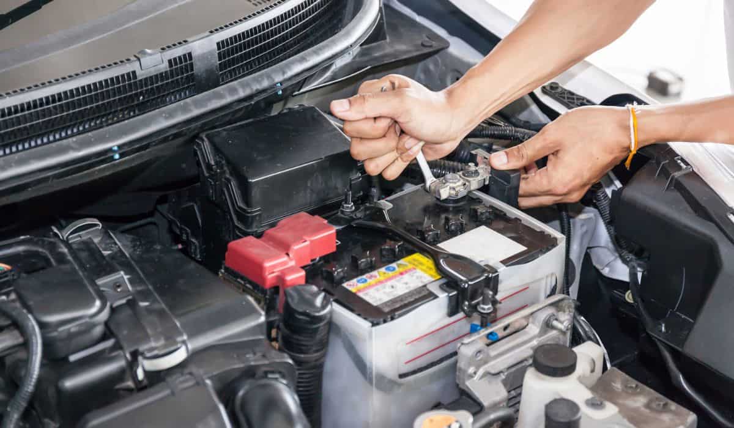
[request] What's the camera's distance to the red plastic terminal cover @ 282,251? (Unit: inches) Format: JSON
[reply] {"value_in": 45.4}
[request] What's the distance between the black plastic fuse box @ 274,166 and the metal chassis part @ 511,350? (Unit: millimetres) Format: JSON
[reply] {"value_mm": 297}
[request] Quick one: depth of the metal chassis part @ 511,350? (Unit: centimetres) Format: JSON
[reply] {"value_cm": 115.8}
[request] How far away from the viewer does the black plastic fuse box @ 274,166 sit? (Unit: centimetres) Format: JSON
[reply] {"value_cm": 121.0}
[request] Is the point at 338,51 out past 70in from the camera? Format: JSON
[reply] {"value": false}
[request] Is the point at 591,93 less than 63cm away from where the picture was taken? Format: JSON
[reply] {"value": false}
